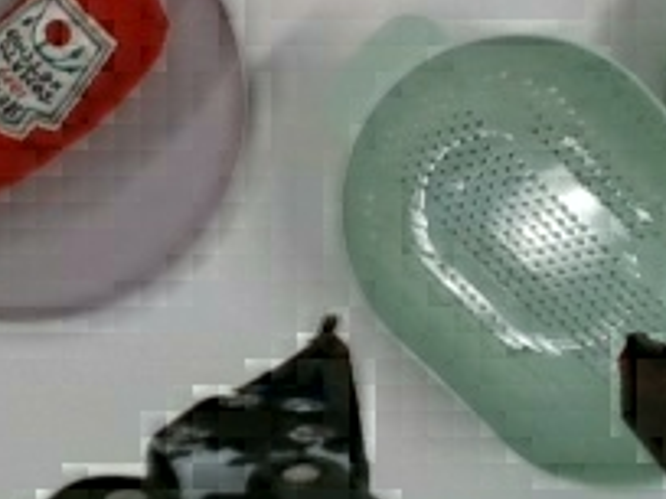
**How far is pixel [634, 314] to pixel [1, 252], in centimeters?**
33.2 centimeters

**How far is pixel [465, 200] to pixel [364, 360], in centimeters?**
10.9 centimeters

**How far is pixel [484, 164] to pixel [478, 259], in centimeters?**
4.9 centimeters

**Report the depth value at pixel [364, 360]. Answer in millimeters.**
564 millimeters

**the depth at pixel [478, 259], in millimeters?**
529 millimeters

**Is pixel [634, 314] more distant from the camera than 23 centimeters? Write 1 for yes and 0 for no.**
1

